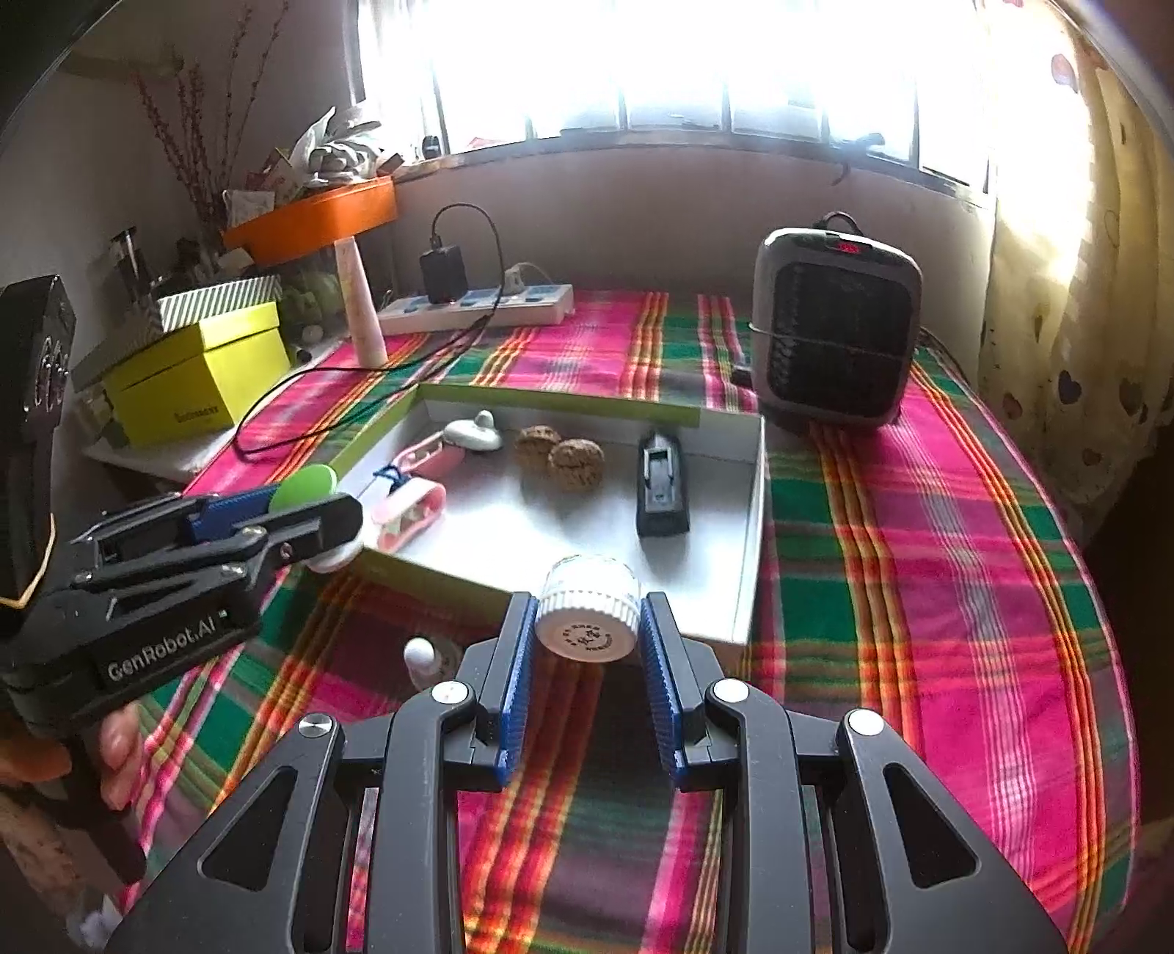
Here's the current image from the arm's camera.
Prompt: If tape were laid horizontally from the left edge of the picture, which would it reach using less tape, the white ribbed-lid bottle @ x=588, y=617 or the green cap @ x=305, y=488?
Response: the green cap

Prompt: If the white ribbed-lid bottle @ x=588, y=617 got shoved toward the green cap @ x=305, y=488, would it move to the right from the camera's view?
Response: no

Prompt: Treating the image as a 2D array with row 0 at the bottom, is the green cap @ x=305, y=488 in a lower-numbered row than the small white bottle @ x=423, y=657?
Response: no

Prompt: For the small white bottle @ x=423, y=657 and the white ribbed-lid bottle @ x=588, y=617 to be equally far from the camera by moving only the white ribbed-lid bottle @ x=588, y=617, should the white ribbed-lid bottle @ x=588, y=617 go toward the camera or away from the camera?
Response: away from the camera

